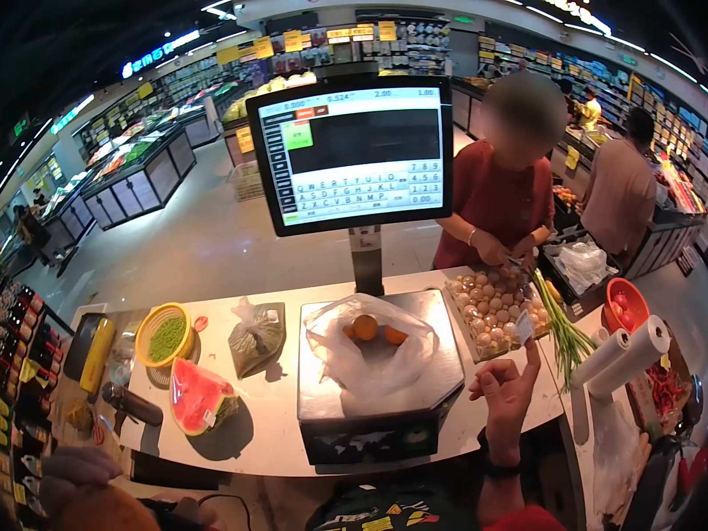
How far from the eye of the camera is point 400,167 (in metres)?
0.462

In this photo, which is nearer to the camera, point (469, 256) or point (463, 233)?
point (463, 233)

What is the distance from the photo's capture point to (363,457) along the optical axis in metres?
0.495

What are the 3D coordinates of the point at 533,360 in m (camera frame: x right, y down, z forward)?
(0.222, 0.115, 0.267)

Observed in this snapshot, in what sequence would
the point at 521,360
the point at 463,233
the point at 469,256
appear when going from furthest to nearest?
1. the point at 469,256
2. the point at 463,233
3. the point at 521,360

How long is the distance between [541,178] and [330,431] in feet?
3.115

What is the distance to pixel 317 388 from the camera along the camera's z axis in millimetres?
513

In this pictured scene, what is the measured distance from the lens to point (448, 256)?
1.017m

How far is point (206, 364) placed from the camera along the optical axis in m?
0.724

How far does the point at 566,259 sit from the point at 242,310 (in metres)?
1.139

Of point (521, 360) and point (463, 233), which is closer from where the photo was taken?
point (521, 360)

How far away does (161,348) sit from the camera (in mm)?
725

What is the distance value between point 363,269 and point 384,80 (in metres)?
0.428

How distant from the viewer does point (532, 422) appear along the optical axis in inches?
20.42

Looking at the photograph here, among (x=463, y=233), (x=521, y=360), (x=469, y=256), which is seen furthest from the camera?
(x=469, y=256)

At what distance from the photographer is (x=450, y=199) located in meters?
0.497

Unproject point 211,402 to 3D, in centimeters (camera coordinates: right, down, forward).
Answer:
(-33.9, 32.7, 52.8)

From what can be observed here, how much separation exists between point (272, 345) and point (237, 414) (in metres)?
0.226

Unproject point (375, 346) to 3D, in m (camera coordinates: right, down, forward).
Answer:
(0.047, 0.171, 0.564)

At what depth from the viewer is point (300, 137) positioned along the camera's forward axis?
418mm

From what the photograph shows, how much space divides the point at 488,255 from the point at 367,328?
440mm

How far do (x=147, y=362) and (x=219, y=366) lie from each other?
0.941ft
